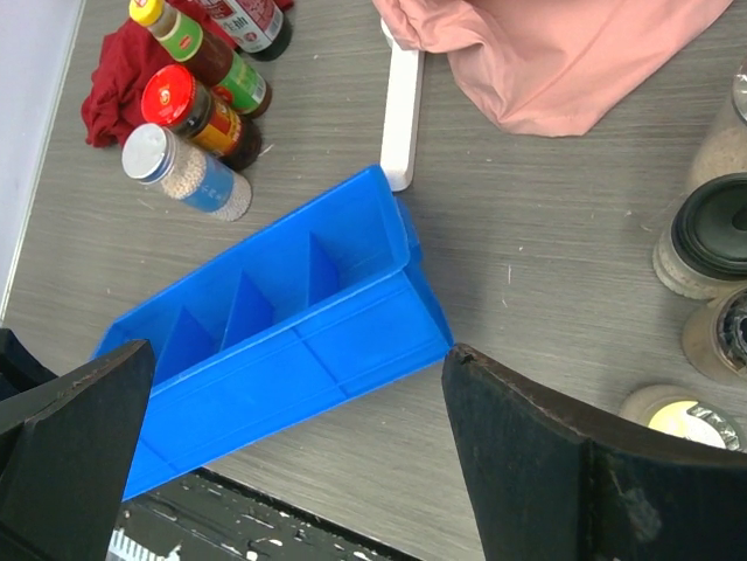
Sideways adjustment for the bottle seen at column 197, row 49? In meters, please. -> left by 0.101 m
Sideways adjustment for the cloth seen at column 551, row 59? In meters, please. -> right by 0.226 m
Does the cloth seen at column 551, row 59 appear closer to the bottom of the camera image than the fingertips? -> no
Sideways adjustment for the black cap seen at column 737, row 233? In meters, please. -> right by 0.258 m
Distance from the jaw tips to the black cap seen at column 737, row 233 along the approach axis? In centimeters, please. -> 12.9 cm
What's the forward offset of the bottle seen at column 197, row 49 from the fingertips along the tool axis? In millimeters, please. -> 424 mm
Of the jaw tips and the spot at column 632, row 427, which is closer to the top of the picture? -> the jaw tips
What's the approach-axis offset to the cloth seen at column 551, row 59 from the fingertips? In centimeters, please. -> 36.1 cm
